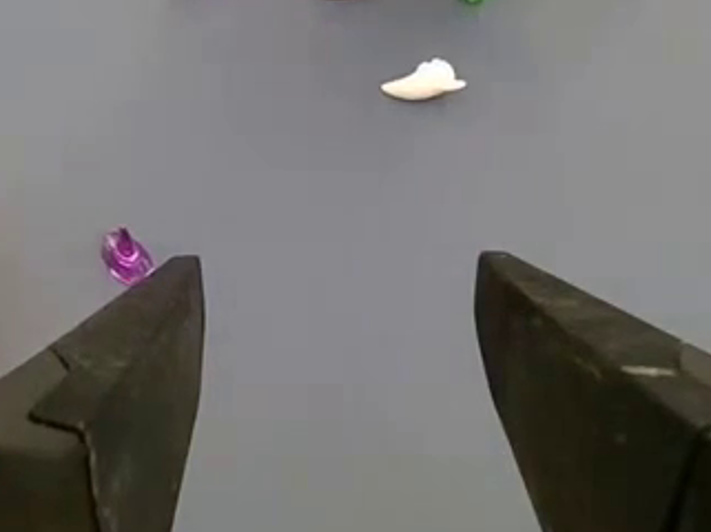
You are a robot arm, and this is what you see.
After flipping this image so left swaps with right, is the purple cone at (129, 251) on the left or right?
right
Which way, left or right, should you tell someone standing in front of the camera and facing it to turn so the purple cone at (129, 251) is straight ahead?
right
